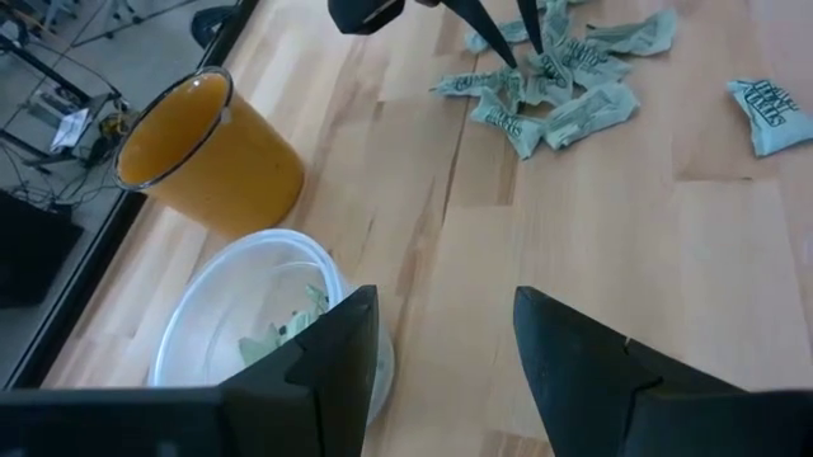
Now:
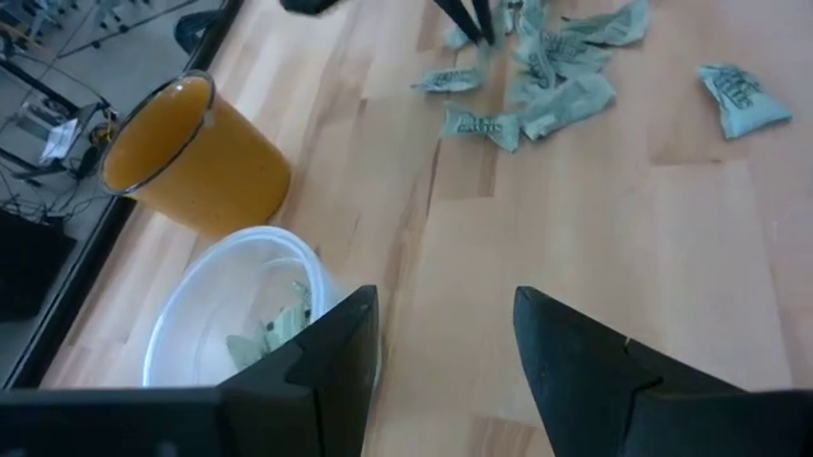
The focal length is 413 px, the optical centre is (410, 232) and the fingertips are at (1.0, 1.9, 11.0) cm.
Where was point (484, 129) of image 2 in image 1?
[504, 132]
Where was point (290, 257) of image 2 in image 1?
[304, 261]
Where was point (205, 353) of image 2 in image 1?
[215, 355]
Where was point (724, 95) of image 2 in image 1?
[756, 111]
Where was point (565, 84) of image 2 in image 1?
[588, 93]
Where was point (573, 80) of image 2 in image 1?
[596, 90]
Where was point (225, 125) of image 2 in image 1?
[241, 122]
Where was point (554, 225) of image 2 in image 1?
[575, 236]
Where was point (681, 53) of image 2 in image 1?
[710, 65]
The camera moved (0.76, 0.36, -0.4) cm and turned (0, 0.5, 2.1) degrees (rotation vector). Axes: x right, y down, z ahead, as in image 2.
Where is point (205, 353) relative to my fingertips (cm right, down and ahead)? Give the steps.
Same point in image 1: (215, 355)
Lens distortion: small, but the parallax is too slight for a reliable depth
Depth by eye ≈ 21.8 cm
Right of the camera = (x - centre x) × depth / focal length = (205 - 410) × 21.8 / 413 = -10.8 cm
Down from the camera = (y - centre y) × depth / focal length = (353 - 232) × 21.8 / 413 = 6.4 cm
Offset = (right, down, depth) - fingertips = (-10.8, 6.4, 21.8) - (1.0, 1.9, 11.0) = (-11.8, 4.5, 10.8) cm
Between the fingers? no
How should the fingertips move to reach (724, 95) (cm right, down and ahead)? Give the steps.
Same point in image 1: (756, 111)
Lens distortion: small
With the camera's turn undone = (756, 111) rotated by (0, -0.5, -2.1) degrees = (745, 99)
Shift in x = 745 - 724 = 21 px
Pixels from centre = 745 - 410 = 335 px
Depth = (focal length × move right - pixels from centre × move ahead) / shift = (413 × 0.76 - 335 × (-0.4)) / 21 = (313.88 - (-134)) / 21 = 447.88 / 21 = 21.3 cm
Right of the camera ≈ 16.5 cm
Down from the camera ≈ -7.1 cm
Offset = (right, down, depth) - fingertips = (16.5, -7.1, 21.3) - (1.0, 1.9, 11.0) = (15.5, -9.0, 10.3) cm
Between the fingers? no
